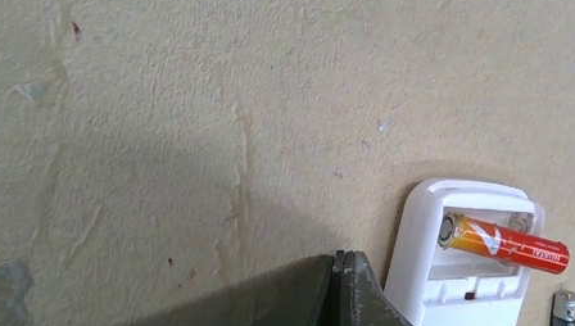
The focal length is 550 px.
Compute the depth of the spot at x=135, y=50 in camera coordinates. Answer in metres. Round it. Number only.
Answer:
0.11
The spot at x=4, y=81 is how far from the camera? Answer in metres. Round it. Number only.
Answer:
0.11
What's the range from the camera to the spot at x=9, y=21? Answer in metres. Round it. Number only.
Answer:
0.10
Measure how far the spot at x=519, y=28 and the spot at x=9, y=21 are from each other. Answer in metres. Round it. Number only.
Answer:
0.14
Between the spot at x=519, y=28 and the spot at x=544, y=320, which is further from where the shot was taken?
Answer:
spot at x=544, y=320
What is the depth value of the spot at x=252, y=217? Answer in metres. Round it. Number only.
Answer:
0.14
